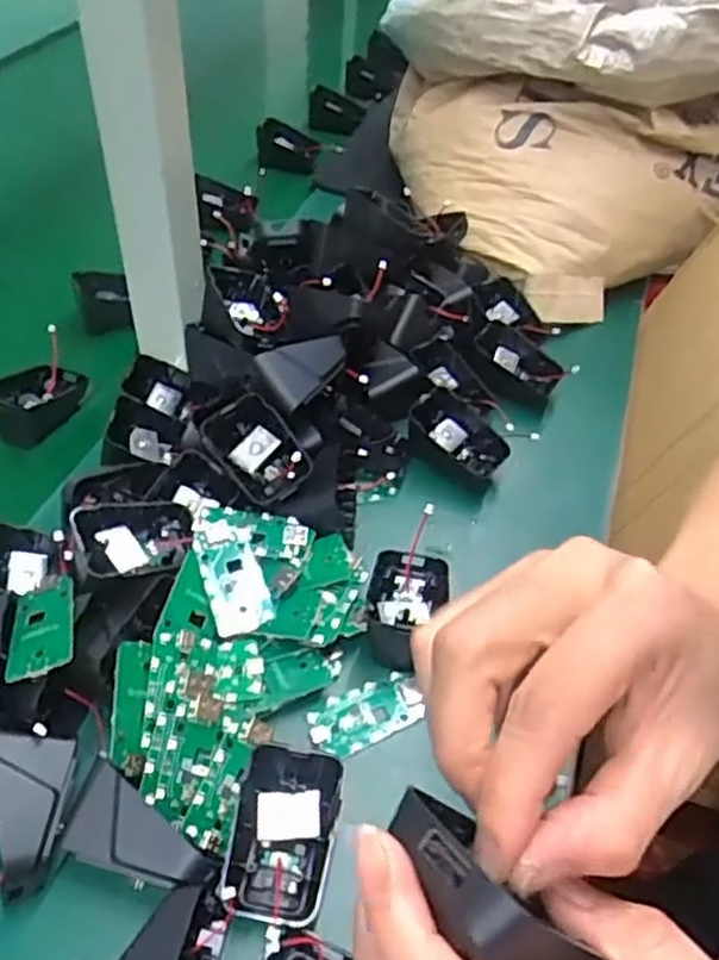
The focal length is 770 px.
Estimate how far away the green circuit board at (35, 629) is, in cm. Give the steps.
Edges: (67, 575), (6, 682)
Physical span ≈ 6.2 cm
Span in pixels = √((67 − 6)² + (682 − 575)²) = 123 px
Depth = focal length × physical span / span in pixels = 770 × 6.2 / 123 = 38.8 cm
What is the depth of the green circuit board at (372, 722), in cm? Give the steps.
Edges: (310, 743), (420, 693)
Physical span ≈ 6.4 cm
Span in pixels = √((420 − 310)² + (743 − 693)²) = 121 px
Depth = focal length × physical span / span in pixels = 770 × 6.4 / 121 = 40.7 cm
